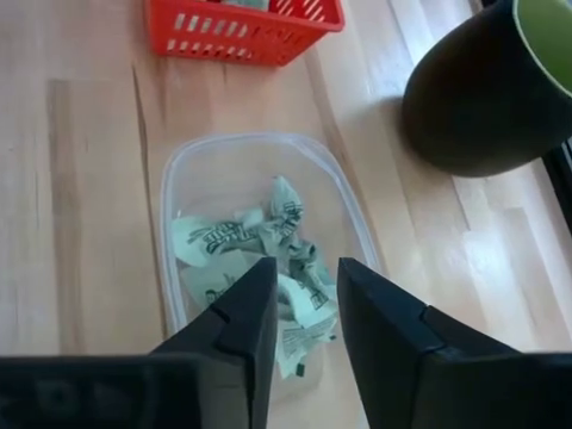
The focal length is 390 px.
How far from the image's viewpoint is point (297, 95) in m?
0.266

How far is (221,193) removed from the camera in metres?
0.220

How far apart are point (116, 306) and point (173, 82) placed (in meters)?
0.131

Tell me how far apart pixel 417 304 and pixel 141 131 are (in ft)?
0.596

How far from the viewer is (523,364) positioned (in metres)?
0.039

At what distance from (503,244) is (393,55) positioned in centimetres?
17.7

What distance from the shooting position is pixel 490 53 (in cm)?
21.9

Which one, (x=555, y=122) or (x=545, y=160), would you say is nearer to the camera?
(x=555, y=122)

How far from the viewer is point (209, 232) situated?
194mm

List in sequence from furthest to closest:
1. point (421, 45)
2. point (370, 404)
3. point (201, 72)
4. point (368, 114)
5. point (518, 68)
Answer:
point (421, 45), point (368, 114), point (201, 72), point (518, 68), point (370, 404)

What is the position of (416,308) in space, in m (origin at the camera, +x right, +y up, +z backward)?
(0.025, -0.018, -0.075)

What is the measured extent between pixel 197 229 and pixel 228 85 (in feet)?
0.332

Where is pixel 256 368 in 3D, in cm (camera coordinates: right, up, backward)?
(-0.5, -2.7, -6.7)

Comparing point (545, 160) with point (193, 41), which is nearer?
point (193, 41)

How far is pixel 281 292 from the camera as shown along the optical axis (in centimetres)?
18.6

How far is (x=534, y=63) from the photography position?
20.3cm

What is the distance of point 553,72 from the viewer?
257mm
